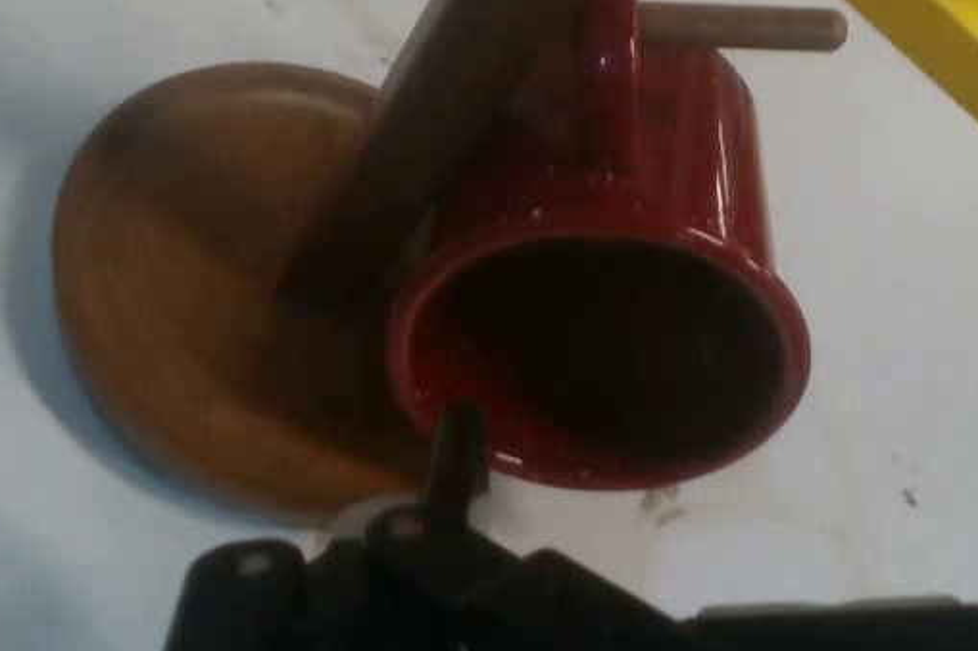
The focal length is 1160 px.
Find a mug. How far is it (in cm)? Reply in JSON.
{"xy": [679, 208], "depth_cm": 24.3}
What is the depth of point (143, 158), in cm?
32.1
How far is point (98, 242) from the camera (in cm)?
30.2
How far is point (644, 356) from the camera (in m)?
0.31
